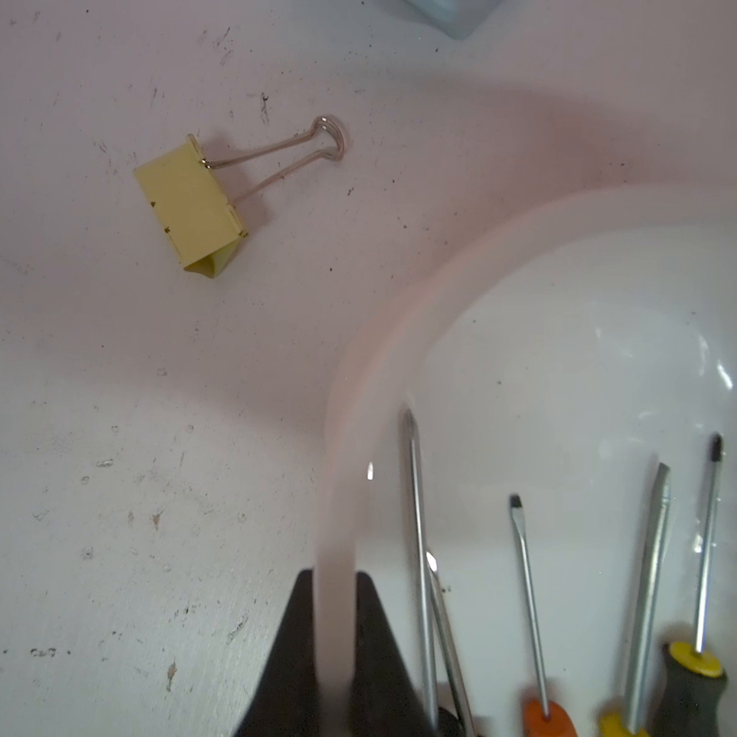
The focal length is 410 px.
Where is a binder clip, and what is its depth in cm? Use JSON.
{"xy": [194, 208], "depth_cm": 18.3}
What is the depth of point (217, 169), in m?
0.209
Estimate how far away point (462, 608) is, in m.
0.154
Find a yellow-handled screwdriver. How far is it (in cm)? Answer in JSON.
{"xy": [698, 679], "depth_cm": 14.4}
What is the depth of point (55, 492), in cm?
19.5
